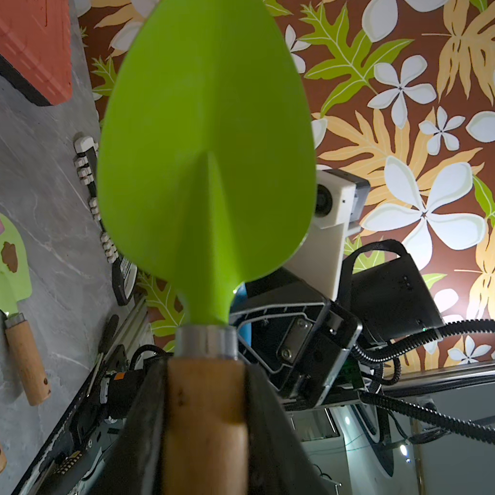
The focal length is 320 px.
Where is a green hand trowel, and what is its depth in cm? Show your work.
Location: (207, 155)
Edge pixels: (106, 224), (309, 224)
Size in the image = 309 - 106 = 203 px
Actual size ~ 6.3 cm
Depth = focal length * actual size / size in the image = 320 * 6.3 / 203 = 9.9 cm
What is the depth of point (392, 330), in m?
0.256
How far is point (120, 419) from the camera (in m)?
0.500
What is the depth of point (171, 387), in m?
0.082
